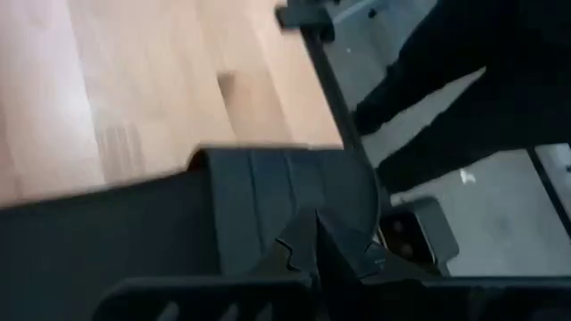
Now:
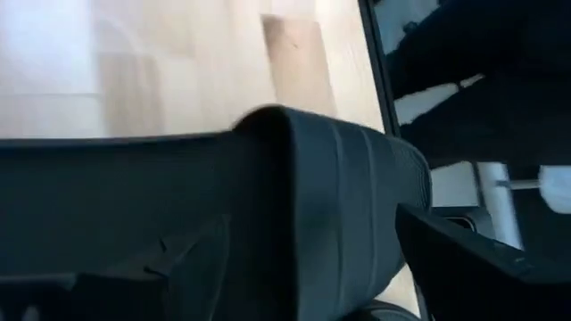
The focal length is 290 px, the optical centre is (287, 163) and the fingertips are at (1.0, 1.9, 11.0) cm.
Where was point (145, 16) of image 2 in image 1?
[127, 96]
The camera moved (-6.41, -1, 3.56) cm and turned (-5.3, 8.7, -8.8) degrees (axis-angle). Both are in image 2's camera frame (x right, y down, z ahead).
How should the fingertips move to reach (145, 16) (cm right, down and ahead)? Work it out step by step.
In image 1: (127, 96)
Lens distortion: small
Corrected for the turn = (127, 96) rotated by (5.3, -8.7, 8.8) degrees = (74, 27)
Parallax in x = 74 - 145 = -71 px
Pixels from centre = 74 - 287 = -213 px
Depth = (focal length × move right - pixels from centre × move ahead) / parallax = (290 × (-6.41) - (-213) × 3.56) / (-71) = (-1858.9 - (-758.28)) / (-71) = -1100.62 / (-71) = 15.5 cm
Right of the camera ≈ -7.7 cm
Down from the camera ≈ -8.0 cm
From the fingertips = (right, down, depth) - fingertips = (-7.7, -8.0, 15.5) - (1.0, 1.9, 11.0) = (-8.7, -9.9, 4.5) cm
Would the fingertips close on that exact spot? no
